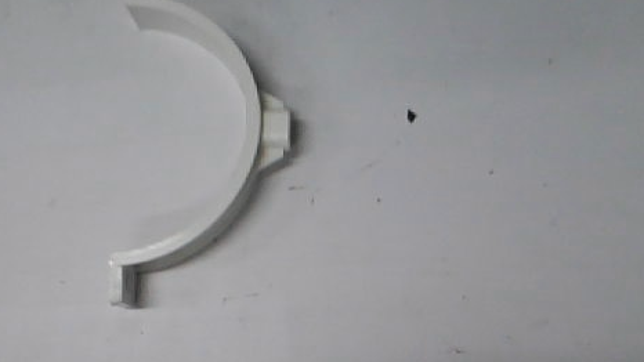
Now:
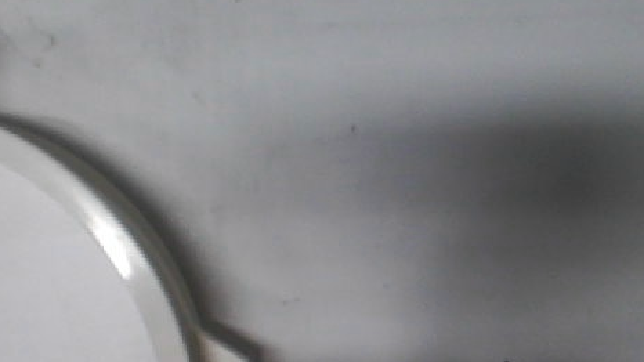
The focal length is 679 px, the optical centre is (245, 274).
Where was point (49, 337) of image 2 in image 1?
[187, 117]
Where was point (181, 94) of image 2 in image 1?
[253, 3]
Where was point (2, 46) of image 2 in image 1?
out of view
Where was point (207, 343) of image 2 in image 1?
[266, 99]
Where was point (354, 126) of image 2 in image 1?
[334, 12]
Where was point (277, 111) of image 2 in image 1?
[298, 7]
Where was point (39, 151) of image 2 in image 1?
[192, 12]
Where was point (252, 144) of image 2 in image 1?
[286, 22]
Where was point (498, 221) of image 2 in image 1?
[404, 48]
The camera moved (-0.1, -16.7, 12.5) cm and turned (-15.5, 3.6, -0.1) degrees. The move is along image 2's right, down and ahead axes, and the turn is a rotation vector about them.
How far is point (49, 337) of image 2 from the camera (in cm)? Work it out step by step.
Match in image 1: (187, 117)
Lens distortion: small
Corrected for the turn = (187, 117) rotated by (15.5, -3.6, 0.1) degrees = (135, -97)
Parallax in y = -97 - 337 = -434 px
Pixels from centre = -97 - 274 = -371 px
Depth = (focal length · move down - pixels from centre · move ahead) / parallax = (679 · (-16.7) - (-371) · 12.5) / (-434) = (-11339.3 - (-4637.5)) / (-434) = -6701.8 / (-434) = 15.4 cm
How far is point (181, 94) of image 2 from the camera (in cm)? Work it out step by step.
Match in image 1: (253, 3)
Lens distortion: small
Corrected for the turn = (253, 3) rotated by (15.5, -3.6, 0.1) degrees = (209, -243)
Parallax in y = -243 - 94 = -337 px
Pixels from centre = -243 - 274 = -517 px
Depth = (focal length · move down - pixels from centre · move ahead) / parallax = (679 · (-16.7) - (-517) · 12.5) / (-337) = (-11339.3 - (-6462.5)) / (-337) = -4876.8 / (-337) = 14.5 cm
